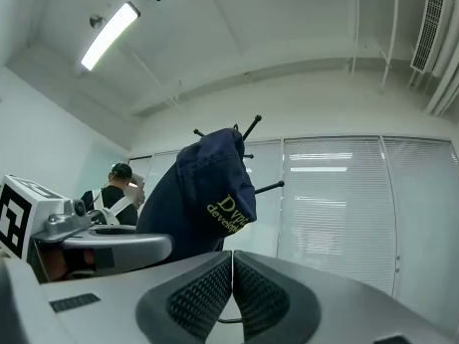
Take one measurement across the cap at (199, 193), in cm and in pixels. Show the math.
Actual span: about 10.0 cm
Edges: (173, 164), (234, 233)
Span in pixels = sqrt((234 - 173)^2 + (233 - 164)^2) = 92 px
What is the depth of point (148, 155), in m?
2.39
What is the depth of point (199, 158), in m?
0.15
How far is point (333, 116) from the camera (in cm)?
146.0
